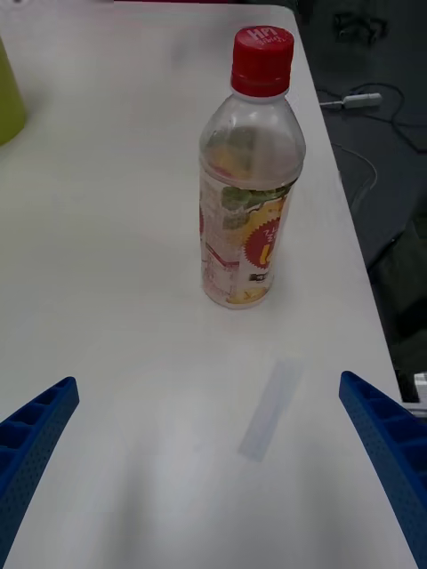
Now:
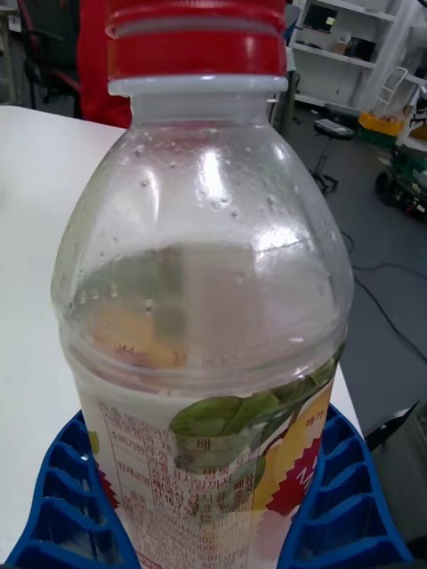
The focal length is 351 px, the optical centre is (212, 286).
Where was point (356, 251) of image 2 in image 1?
[406, 106]
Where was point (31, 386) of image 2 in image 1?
[113, 211]
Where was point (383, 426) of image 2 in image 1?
[392, 239]
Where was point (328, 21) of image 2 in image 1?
out of view
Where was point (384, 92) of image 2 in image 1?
out of view
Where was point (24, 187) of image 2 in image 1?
[66, 76]
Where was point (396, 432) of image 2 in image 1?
[399, 239]
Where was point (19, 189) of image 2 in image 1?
[63, 79]
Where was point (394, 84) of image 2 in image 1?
out of view
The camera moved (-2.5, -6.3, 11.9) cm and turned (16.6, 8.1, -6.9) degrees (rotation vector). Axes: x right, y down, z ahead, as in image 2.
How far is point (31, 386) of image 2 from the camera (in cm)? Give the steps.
Match in image 1: (113, 211)
Lens distortion: small
Corrected for the turn = (113, 211) rotated by (-16.6, -8.1, 6.9) degrees = (64, 298)
Parallax in y = 298 - 386 = -88 px
Pixels from centre = 298 - 286 = 12 px
Depth = (focal length × move down - pixels from centre × move ahead) / parallax = (351 × (-6.3) - 12 × 11.9) / (-88) = (-2211.3 - 142.8) / (-88) = -2354.1 / (-88) = 26.8 cm
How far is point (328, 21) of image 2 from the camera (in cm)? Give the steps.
Match in image 1: out of view, so can't triangulate
Depth by eye ≈ 410.0 cm
